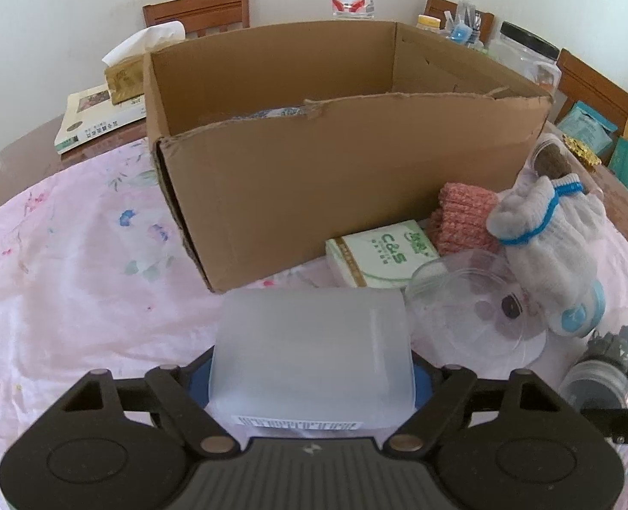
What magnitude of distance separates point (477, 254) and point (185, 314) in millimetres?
180

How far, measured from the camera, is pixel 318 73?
32.2 centimetres

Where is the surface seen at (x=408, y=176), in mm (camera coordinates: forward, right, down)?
(177, 55, -46)

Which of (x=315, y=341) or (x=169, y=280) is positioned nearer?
(x=315, y=341)

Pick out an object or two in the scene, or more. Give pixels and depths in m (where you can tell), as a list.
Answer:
- green tissue pack (380,255): 0.182 m
- frosted plastic box (310,350): 0.123 m
- open cardboard box (358,178): 0.162 m
- pink knit (461,217): 0.184 m
- empty clear jar (465,311)

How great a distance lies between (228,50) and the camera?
259mm

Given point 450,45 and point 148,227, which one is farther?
point 450,45

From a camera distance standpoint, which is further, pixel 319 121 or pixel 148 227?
pixel 148 227

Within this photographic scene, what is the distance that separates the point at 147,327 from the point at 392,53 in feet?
1.282

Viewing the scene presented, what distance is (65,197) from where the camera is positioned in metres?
0.247

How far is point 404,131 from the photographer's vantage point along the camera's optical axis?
14.7cm

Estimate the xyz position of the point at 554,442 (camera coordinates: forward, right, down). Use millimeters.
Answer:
(45, 53, 40)

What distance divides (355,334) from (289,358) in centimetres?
2.9

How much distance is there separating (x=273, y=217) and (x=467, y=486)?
0.457 ft

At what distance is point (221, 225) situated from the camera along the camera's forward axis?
0.481ft

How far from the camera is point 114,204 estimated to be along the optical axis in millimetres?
240

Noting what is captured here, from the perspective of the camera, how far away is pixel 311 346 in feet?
0.410

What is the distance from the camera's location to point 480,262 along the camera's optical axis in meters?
0.176
